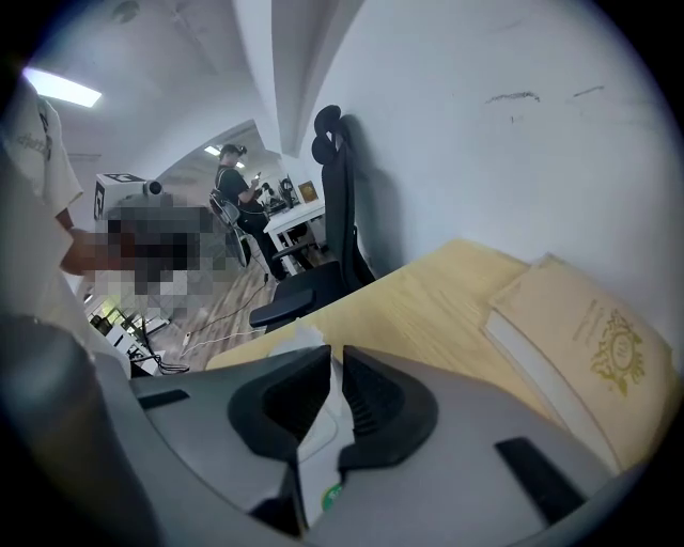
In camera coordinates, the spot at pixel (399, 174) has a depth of 407 mm.
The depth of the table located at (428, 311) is 208 mm.
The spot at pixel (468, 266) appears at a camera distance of 239 mm.
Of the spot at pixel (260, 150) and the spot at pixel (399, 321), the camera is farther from the spot at pixel (260, 150).
